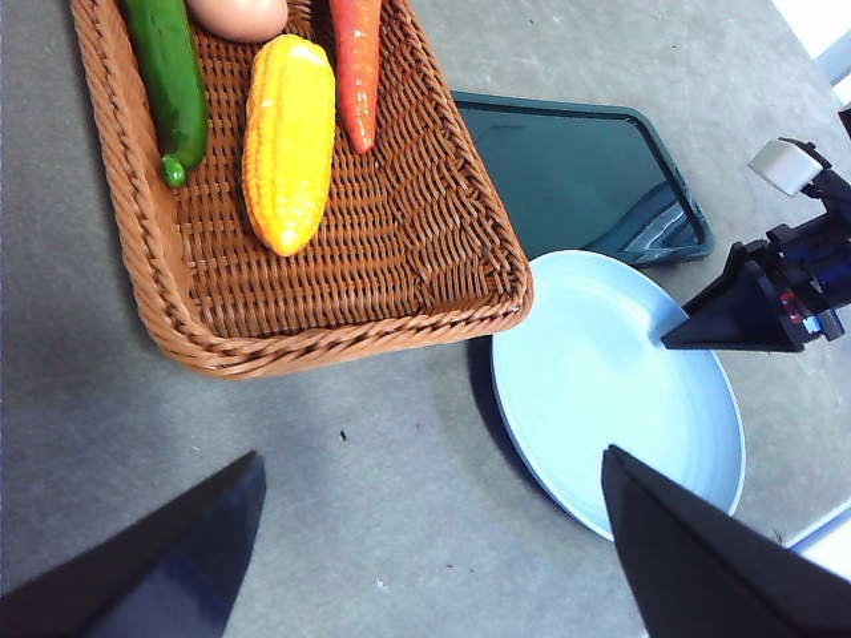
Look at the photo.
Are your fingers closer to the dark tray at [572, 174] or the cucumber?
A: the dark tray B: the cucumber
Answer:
B
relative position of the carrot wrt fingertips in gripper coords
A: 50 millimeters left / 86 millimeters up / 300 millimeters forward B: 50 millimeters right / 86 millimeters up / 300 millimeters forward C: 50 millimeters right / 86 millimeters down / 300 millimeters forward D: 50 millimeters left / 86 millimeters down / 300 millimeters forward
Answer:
A
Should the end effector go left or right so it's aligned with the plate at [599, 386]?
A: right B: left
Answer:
A
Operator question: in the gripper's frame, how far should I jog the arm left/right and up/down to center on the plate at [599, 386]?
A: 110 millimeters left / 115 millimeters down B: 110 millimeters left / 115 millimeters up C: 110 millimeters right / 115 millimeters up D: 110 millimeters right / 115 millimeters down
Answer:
D
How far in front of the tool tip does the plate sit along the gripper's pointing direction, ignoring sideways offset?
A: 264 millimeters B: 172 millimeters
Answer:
A
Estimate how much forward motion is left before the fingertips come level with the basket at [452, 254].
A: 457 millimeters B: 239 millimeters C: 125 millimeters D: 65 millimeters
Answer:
B
